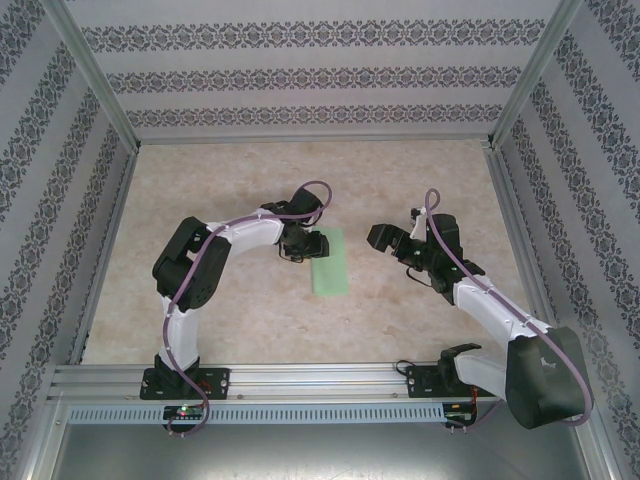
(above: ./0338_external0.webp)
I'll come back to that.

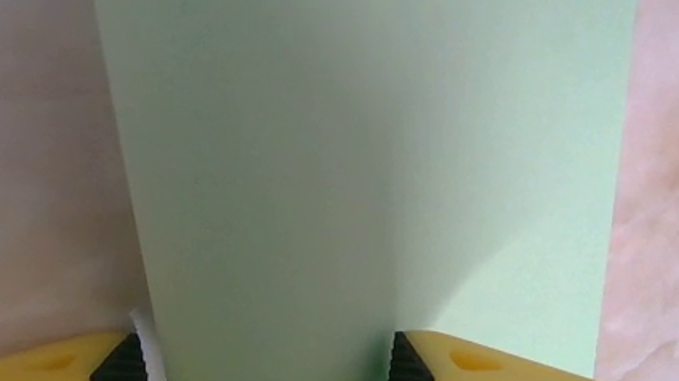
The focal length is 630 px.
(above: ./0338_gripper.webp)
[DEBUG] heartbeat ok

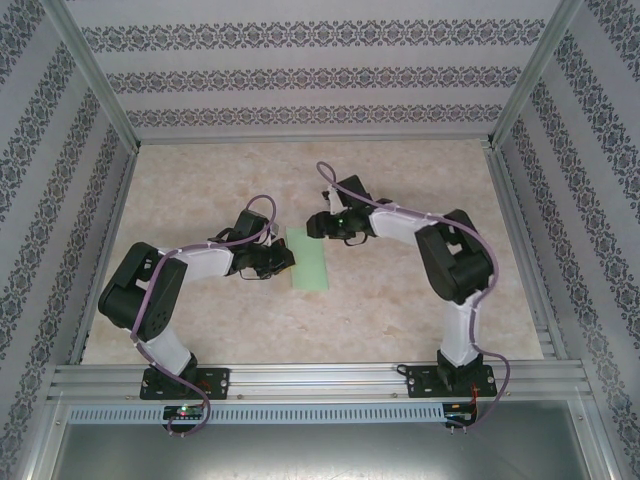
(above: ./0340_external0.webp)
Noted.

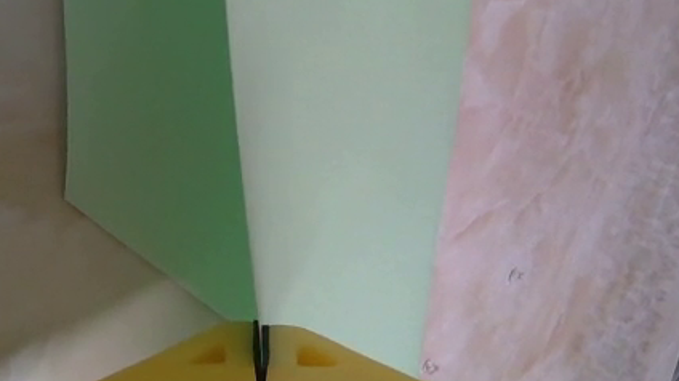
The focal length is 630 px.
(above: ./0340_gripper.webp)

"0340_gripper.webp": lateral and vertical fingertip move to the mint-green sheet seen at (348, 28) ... Right 2 cm; up 4 cm
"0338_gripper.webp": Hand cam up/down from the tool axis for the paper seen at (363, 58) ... Up
